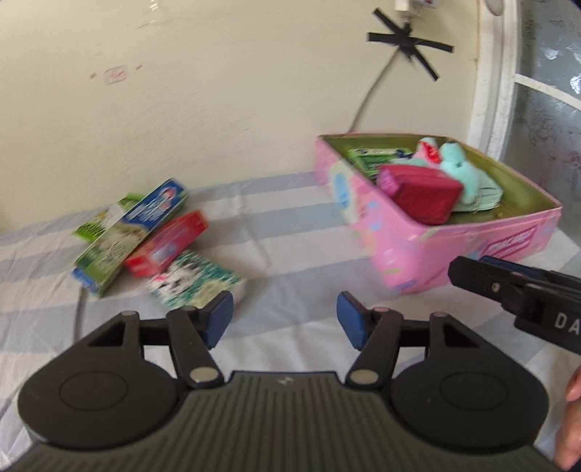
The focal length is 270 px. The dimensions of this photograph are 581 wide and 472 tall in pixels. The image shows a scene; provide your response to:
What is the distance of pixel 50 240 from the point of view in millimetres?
317

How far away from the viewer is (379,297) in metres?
0.230

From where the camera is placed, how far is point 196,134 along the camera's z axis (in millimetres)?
394

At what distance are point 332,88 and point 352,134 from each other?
91mm

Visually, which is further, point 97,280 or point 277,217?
point 277,217

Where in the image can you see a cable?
[366,97]

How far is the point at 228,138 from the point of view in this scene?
41.4 centimetres

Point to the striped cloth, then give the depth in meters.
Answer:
[275, 236], 0.311 meters

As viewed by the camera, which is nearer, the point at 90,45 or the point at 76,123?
the point at 90,45

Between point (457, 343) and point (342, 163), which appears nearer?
point (457, 343)

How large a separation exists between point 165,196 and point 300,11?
34.8 cm

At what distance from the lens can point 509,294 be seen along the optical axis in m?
0.095

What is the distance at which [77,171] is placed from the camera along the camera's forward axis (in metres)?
0.354

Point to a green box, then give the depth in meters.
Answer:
(370, 157), 0.434 meters

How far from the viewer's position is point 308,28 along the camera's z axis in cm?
33.7

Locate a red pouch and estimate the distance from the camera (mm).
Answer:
(425,194), 271 mm

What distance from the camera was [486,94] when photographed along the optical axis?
1.462ft

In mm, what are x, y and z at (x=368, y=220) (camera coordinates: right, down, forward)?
(87, -14, 268)

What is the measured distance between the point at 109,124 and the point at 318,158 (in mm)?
341

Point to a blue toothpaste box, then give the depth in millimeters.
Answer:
(157, 208), 315 millimeters

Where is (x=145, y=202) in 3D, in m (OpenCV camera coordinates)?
(-0.173, -0.040, 0.307)

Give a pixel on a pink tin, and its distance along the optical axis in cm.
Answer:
(398, 250), 21.6 cm

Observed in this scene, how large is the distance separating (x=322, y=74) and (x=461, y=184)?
0.916 ft
